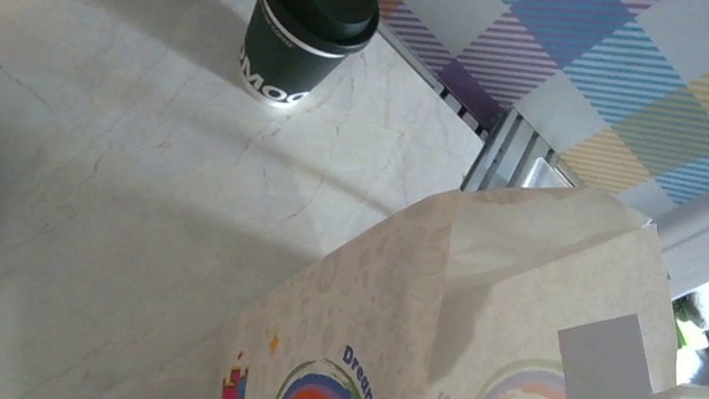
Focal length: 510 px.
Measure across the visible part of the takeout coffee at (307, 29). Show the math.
True size ≈ 9.8 cm
Edge pixels: (246, 29), (376, 29)
Apparent size = 376 - 246 = 130 px
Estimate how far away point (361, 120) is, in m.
0.490
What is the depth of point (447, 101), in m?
0.583
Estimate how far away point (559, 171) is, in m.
0.641
